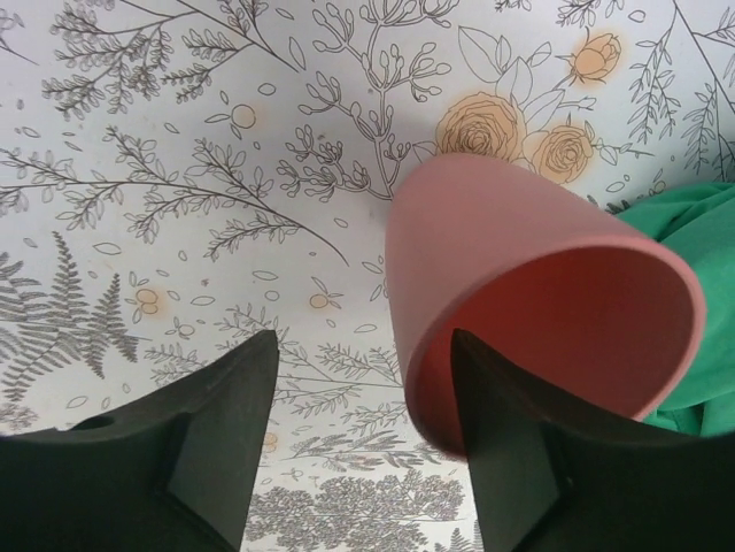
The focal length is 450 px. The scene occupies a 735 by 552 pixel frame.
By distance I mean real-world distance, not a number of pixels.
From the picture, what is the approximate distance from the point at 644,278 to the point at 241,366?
4.30 inches

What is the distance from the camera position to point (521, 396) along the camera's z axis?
0.089 m

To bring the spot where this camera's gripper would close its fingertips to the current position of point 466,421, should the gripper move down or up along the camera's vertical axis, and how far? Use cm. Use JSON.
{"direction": "down", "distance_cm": 2.1}

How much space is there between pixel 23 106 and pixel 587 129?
8.72 inches

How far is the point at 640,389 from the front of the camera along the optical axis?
5.03 inches

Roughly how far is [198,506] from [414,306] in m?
0.063

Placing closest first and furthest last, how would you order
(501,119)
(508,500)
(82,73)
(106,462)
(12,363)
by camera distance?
(106,462)
(508,500)
(82,73)
(501,119)
(12,363)

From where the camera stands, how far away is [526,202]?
0.376 ft

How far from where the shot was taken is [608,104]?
0.190 m

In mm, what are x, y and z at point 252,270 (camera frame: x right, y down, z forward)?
(-53, -5, 205)

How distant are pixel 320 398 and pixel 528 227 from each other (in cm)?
17.9

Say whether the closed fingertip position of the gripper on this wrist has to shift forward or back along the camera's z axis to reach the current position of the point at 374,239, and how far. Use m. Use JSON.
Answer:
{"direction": "forward", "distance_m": 0.057}

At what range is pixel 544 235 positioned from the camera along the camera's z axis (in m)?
0.095

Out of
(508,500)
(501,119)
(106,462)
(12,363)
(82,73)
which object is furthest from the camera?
(12,363)

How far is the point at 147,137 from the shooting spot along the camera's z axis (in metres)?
0.171

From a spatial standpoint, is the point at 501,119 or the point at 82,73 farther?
the point at 501,119

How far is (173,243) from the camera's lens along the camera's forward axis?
0.193m

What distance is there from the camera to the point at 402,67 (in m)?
0.172

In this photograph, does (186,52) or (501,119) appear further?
(501,119)

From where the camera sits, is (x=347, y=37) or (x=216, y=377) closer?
(x=216, y=377)

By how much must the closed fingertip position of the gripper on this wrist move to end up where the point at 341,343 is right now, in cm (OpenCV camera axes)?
(-1.2, 1.3, 8.3)

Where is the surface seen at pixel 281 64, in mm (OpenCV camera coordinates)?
(-32, -80, 166)

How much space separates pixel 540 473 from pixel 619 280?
0.272ft

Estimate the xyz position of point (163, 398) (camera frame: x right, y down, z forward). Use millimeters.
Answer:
(-40, 23, 88)

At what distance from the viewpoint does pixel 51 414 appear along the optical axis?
0.749ft

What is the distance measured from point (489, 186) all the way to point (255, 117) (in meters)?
0.095

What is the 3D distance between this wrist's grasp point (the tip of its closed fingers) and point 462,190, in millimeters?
57
